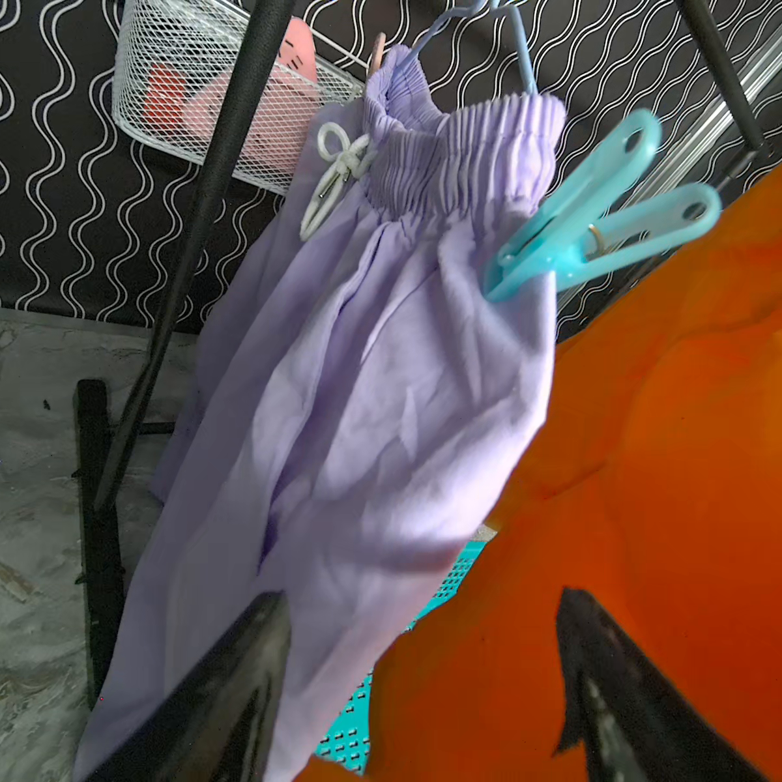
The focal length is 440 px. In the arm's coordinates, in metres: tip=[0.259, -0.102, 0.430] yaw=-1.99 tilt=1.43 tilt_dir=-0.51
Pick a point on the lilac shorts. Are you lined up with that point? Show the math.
Lilac shorts: pixel (367, 407)
Spot straight below the gripper: (297, 724)
Gap right in the image ≈ -0.017 m (measured in the arm's xy plane; from this camera angle, the point appears right of the landing spot)
Gap up in the image ≈ 0.069 m
Image right, in the arm's axes = (cos(yaw), sin(yaw)) = (cos(-1.99), sin(-1.99)) = (-0.407, -0.913)
Image up, in the arm's axes = (-sin(yaw), cos(yaw)) = (0.913, -0.407)
Move = gap right · image right + gap up · image up = -0.017 · (-0.407, -0.913) + 0.069 · (0.913, -0.407) = (0.070, -0.013) m
Target = tip + move = (0.259, -0.102) + (0.070, -0.013) = (0.329, -0.115) m
Length of the move = √(0.070² + (-0.013)²) = 0.071 m
Lined up (within 0.02 m)? 0.071 ≥ 0.02, so no
